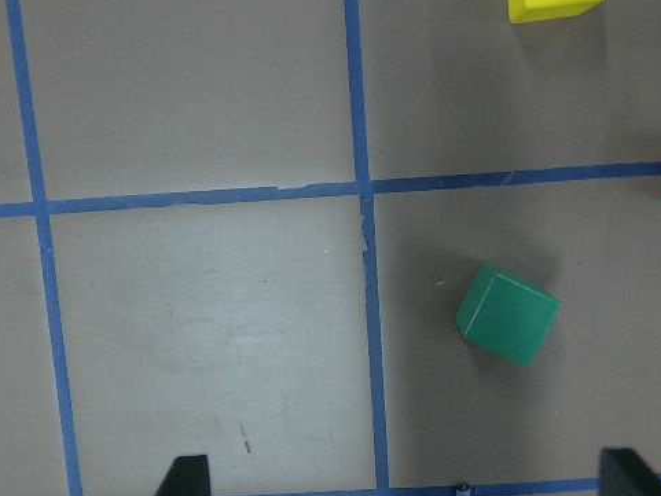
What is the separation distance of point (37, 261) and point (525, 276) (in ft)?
1.19

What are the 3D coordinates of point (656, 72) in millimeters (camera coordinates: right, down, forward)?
(225, -122, 432)

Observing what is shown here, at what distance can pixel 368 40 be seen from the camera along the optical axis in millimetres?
440

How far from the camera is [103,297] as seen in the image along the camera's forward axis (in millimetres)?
491

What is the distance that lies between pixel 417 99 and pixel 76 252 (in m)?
0.27

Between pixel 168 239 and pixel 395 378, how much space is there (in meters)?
0.20

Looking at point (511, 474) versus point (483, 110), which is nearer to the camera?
point (483, 110)

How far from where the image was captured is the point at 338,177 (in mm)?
462

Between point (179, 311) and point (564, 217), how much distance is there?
0.957ft

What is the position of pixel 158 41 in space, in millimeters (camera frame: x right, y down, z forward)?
(-119, -144, 450)

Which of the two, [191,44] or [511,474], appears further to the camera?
[511,474]

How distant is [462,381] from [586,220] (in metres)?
0.15

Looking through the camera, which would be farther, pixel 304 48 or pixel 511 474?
pixel 511 474

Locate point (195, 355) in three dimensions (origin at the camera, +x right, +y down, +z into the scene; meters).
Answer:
(-0.102, 0.081, 0.496)

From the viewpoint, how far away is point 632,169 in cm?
44.7

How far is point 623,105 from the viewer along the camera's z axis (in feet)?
1.44

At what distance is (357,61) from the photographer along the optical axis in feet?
1.46

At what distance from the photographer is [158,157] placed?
467mm

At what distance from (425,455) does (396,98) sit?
27.3 centimetres

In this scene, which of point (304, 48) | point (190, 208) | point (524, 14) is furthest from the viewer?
point (190, 208)

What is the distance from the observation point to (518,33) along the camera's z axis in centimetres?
43.3

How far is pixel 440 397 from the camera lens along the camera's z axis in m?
0.49

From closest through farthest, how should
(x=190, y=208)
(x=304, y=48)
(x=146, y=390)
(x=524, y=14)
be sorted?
(x=524, y=14), (x=304, y=48), (x=190, y=208), (x=146, y=390)
